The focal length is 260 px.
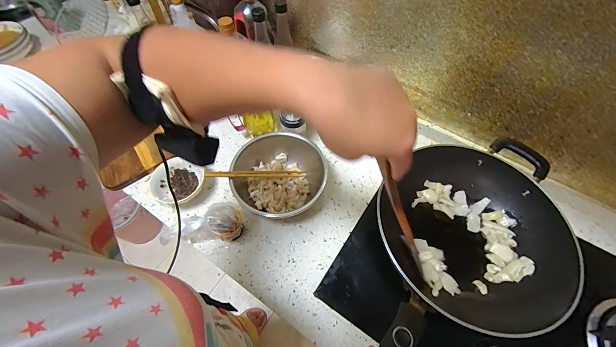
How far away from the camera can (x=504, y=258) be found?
0.487 metres

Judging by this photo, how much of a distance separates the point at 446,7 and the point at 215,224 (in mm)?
626

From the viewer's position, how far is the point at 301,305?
531mm

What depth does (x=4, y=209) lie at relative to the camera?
0.553 ft

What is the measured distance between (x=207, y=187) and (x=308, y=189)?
0.253m

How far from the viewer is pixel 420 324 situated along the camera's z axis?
346 mm

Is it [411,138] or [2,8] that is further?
[2,8]

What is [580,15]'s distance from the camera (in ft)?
1.374

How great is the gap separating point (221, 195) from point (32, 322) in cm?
49.9

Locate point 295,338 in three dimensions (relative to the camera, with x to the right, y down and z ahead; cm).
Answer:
(-5.6, 72.4, 115.6)

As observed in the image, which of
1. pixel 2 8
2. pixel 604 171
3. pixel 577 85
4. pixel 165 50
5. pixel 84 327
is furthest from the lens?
pixel 2 8

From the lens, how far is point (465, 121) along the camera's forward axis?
0.665 m

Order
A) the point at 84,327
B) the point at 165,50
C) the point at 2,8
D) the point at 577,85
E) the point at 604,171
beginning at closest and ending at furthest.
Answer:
the point at 84,327 < the point at 165,50 < the point at 577,85 < the point at 604,171 < the point at 2,8

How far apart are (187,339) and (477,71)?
67.8 centimetres

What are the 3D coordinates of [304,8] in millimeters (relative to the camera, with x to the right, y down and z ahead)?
(-9, -448, 719)

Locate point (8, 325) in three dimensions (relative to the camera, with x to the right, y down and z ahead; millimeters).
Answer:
(-164, 83, 145)

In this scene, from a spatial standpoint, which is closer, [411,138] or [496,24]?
[411,138]

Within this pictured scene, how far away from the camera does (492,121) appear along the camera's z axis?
623 millimetres

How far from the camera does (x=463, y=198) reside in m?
0.550

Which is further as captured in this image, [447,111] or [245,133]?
[245,133]

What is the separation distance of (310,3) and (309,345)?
1290mm

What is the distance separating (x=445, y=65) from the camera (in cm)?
59.3

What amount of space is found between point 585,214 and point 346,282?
0.601m
